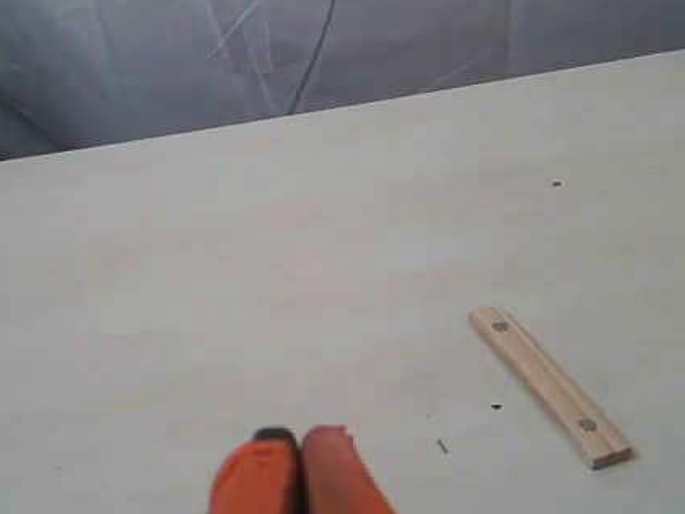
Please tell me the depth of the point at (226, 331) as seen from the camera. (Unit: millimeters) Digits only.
441

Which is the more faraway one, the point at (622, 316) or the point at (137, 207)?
point at (137, 207)

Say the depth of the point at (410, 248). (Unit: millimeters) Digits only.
500

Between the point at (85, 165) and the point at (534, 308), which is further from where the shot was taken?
point at (85, 165)

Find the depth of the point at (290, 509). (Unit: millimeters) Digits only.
92

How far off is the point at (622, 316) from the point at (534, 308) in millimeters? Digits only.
44

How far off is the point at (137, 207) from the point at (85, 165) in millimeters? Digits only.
99

